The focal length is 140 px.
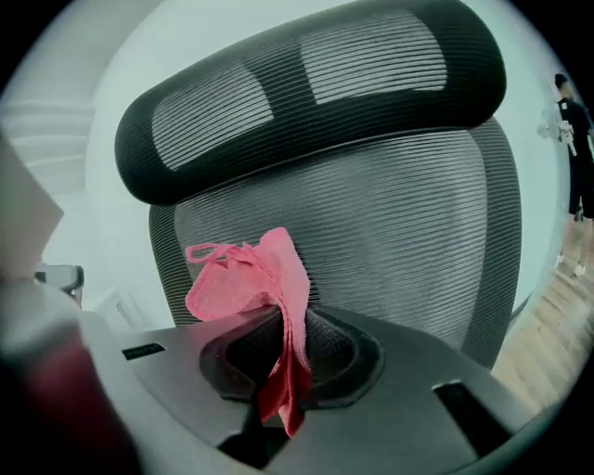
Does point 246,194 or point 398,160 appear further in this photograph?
point 246,194

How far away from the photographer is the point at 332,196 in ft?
0.39

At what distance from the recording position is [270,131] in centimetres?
9.7

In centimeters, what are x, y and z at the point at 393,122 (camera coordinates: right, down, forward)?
(7.5, -8.9, 7.9)

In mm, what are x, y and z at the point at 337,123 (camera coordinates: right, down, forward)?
(31, -87, 89)

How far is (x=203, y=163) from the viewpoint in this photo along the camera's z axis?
0.11m

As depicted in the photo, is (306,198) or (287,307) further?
(306,198)

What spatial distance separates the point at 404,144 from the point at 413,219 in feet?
0.22

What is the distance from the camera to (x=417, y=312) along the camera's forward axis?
0.333 feet

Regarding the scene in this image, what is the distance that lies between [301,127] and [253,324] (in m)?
0.14

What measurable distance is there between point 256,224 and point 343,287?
104mm

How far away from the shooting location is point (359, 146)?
0.11m

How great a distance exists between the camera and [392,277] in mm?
109

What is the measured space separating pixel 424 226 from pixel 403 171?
0.171 ft

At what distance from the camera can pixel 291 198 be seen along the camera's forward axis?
127mm

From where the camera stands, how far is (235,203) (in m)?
0.14

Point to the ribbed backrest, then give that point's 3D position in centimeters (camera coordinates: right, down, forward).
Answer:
(390,233), at (8.0, -0.2, 10.7)

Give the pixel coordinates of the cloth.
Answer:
(255, 279)
